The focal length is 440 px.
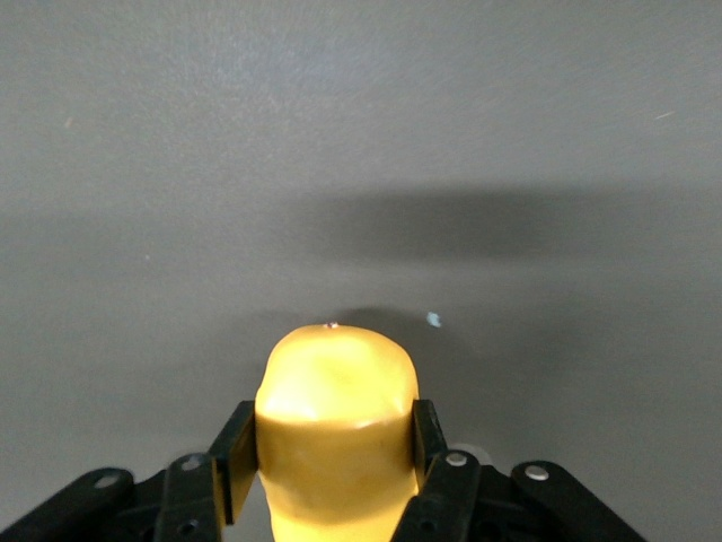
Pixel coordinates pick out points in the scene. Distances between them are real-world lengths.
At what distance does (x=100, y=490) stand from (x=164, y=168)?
0.12m

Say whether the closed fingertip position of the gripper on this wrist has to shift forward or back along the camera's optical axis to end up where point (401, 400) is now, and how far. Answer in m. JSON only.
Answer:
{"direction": "back", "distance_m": 0.021}

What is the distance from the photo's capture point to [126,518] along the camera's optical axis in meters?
0.10

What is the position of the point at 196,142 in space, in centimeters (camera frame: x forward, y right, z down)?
(16.9, -6.5, -5.2)

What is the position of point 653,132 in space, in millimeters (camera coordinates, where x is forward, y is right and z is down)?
(159, 106, -53)

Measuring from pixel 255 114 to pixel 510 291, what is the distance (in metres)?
0.12

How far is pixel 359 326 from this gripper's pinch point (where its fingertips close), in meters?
0.05

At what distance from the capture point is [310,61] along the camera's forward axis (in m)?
0.16

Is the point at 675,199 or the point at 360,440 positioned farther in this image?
the point at 675,199

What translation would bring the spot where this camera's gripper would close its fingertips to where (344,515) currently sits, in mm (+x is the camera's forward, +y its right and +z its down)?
(-25, 4, 14)

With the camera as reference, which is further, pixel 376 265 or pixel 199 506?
pixel 376 265

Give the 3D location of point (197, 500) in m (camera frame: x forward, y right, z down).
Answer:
(0.094, -0.036, 0.048)

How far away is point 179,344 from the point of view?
0.639ft

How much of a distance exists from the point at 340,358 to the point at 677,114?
0.489 ft

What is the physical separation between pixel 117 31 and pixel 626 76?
185 mm

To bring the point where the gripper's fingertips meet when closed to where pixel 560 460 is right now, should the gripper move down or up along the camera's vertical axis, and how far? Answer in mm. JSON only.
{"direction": "down", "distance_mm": 23}

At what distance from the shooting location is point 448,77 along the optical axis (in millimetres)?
158

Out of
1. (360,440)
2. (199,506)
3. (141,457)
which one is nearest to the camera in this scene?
(199,506)

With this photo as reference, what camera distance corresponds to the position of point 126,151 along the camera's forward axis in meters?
0.17

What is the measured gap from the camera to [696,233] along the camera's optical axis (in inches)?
6.63

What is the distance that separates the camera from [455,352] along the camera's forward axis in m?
0.19

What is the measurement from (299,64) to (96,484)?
145 mm

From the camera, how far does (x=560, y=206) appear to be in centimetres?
16.8

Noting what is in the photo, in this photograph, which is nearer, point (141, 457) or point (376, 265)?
point (376, 265)

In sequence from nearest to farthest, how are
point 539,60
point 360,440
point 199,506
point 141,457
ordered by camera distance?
point 199,506, point 360,440, point 539,60, point 141,457

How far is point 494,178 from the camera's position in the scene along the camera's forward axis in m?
0.17
